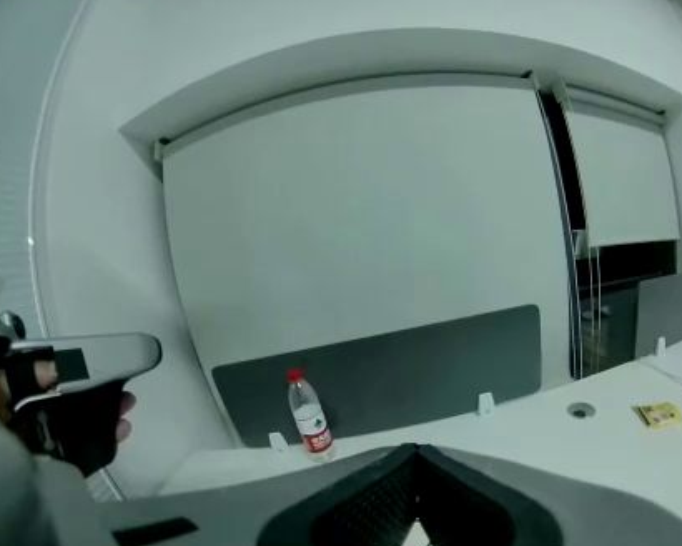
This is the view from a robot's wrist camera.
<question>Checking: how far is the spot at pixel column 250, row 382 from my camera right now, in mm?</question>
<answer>Somewhere near 562 millimetres.</answer>
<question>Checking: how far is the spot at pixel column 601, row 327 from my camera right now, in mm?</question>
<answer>Somewhere near 599 millimetres.</answer>
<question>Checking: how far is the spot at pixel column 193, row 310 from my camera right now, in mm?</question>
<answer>Somewhere near 785 millimetres.</answer>
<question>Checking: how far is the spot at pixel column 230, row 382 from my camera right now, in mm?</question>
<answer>Somewhere near 572 millimetres.</answer>
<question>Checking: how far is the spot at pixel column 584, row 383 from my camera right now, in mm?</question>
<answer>Somewhere near 397 millimetres.</answer>
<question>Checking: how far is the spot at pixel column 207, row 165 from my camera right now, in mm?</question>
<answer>Somewhere near 773 millimetres.</answer>
